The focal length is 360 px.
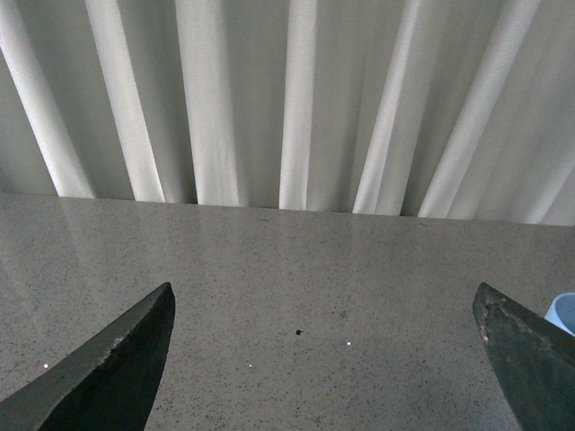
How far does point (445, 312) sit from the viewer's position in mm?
456

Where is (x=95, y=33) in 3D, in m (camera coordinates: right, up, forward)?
(-0.277, 0.271, 0.513)

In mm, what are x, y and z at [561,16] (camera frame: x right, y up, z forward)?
(357, 266, 464)

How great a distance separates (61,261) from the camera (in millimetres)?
529

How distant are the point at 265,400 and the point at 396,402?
13.0cm

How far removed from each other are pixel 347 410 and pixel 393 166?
0.393m

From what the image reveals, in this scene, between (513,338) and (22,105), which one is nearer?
(513,338)

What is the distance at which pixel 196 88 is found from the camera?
1.778ft

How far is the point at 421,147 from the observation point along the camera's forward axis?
60.5 centimetres

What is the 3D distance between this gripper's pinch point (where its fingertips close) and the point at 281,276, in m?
0.413

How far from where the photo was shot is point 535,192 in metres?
0.625

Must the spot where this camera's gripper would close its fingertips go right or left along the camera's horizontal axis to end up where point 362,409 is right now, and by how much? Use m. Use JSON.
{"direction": "right", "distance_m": 0.064}

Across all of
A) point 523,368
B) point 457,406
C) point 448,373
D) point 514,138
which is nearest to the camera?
point 523,368

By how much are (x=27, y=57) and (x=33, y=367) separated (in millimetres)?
451

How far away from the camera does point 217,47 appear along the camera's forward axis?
0.503 m

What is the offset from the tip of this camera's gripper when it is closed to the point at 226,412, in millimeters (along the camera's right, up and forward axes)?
(-67, -163, 239)

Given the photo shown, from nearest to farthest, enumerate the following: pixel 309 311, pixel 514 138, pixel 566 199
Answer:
1. pixel 309 311
2. pixel 514 138
3. pixel 566 199

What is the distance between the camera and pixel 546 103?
0.537 meters

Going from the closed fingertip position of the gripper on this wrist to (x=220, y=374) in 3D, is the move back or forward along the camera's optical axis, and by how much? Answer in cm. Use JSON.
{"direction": "forward", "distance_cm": 27.3}

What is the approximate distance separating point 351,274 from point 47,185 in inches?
24.18

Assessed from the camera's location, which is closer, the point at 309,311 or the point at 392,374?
the point at 392,374

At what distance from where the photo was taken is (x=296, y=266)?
20.89 inches

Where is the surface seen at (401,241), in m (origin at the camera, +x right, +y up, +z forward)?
(0.188, -0.035, 0.590)

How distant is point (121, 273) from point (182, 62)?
32.1 cm

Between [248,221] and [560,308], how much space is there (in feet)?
1.477

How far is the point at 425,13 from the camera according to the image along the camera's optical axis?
1.494 ft

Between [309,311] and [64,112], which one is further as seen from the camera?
[64,112]
